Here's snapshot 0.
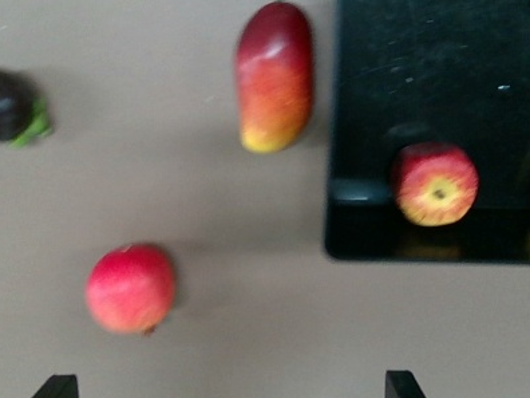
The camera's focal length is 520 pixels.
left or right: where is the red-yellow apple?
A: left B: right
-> B
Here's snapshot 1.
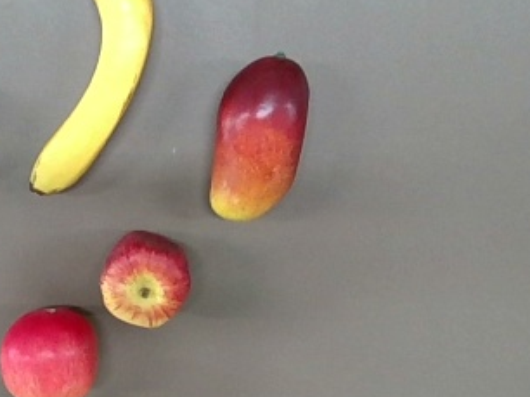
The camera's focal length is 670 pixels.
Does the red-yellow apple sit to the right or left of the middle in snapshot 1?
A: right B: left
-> B
